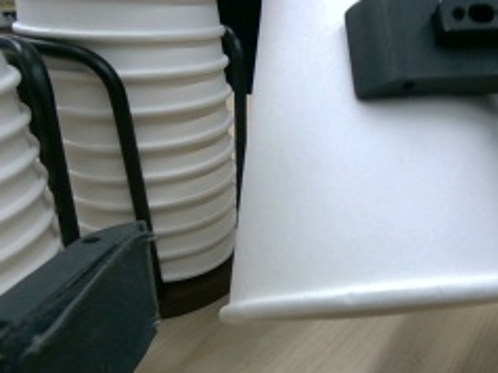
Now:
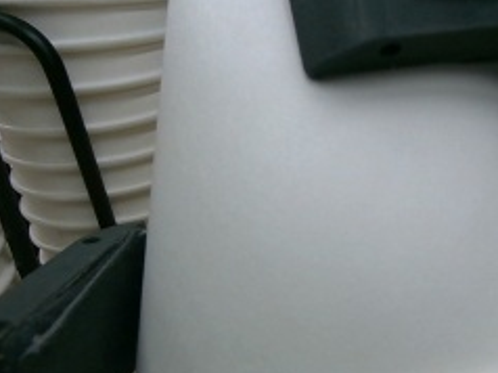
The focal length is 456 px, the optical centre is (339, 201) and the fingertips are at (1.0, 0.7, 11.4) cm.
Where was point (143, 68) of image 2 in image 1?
[191, 96]
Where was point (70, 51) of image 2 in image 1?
[131, 80]
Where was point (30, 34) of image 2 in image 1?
[100, 65]
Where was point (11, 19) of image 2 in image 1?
[85, 52]
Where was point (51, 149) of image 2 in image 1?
[106, 164]
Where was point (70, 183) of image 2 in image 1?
[118, 194]
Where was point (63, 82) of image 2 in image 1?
[124, 107]
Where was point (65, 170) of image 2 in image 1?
[116, 183]
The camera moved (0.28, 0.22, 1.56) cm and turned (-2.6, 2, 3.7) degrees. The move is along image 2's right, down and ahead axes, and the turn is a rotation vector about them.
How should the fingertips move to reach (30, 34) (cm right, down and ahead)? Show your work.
In image 1: (100, 65)
Lens distortion: small
With the camera's turn undone = (100, 65) rotated by (2.6, -2, -3.7) degrees = (66, 56)
Shift in x = 66 - 30 = 36 px
Pixels from centre = 66 - 339 = -273 px
Depth = (focal length · move right - pixels from centre · move ahead) / shift = (456 · 0.28 - (-273) · 1.56) / 36 = (127.68 - (-425.88)) / 36 = 553.56 / 36 = 15.4 cm
Right of the camera ≈ -10.6 cm
Down from the camera ≈ -5.7 cm
Offset = (right, down, depth) - fingertips = (-10.6, -5.7, 15.4) - (1.0, 0.7, 11.4) = (-11.6, -6.4, 4.0) cm
Between the fingers? no
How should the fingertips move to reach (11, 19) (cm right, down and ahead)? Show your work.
In image 1: (85, 52)
Lens distortion: small
With the camera's turn undone = (85, 52) rotated by (2.6, -2, -3.7) degrees = (49, 43)
Shift in x = 49 - 11 = 38 px
Pixels from centre = 49 - 339 = -290 px
Depth = (focal length · move right - pixels from centre · move ahead) / shift = (456 · 0.28 - (-290) · 1.56) / 38 = (127.68 - (-452.4)) / 38 = 580.08 / 38 = 15.3 cm
Right of the camera = (x - centre x) · depth / focal length = (11 - 339) · 15.3 / 456 = -11.0 cm
Down from the camera = (y - centre y) · depth / focal length = (19 - 201) · 15.3 / 456 = -6.1 cm
Offset = (right, down, depth) - fingertips = (-11.0, -6.1, 15.3) - (1.0, 0.7, 11.4) = (-12.0, -6.8, 3.9) cm
Between the fingers? no
